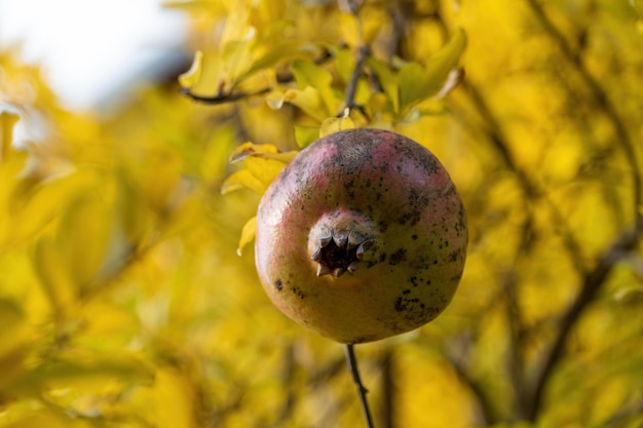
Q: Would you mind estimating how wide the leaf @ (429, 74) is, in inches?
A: 0.6 in
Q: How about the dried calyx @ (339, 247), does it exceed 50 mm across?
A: no
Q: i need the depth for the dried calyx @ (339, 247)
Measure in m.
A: 0.399 m
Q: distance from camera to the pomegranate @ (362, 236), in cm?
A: 40.1 cm
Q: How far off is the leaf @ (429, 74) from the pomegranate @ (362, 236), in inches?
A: 4.4 in
